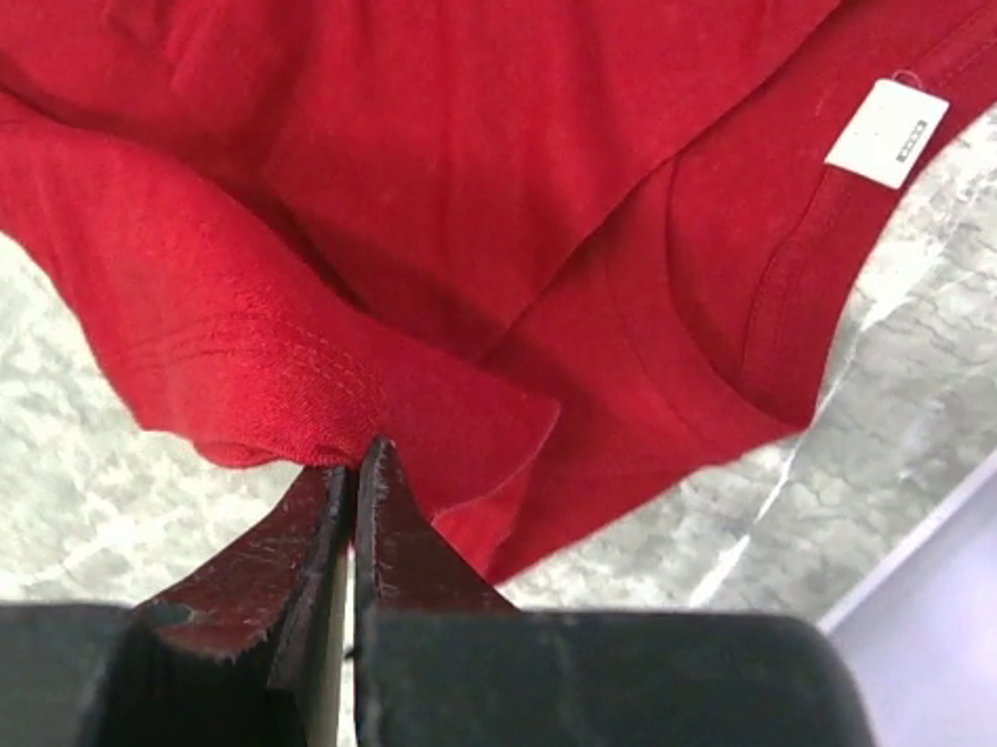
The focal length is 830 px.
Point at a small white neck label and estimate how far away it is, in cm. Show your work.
Pixel: (882, 144)
Edges: (856, 114), (921, 153)
Size in pixels = √((921 − 856)² + (153 − 114)²) = 76 px
Actual size ≈ 2.0 cm
Distance from the camera = focal length × actual size ÷ size in pixels = 830 × 2.0 ÷ 76 = 21.8 cm
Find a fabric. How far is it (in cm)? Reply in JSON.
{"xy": [400, 148], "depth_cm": 26.0}
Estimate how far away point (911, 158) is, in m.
0.227
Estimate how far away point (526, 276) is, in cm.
26.2
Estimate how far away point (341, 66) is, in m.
0.256
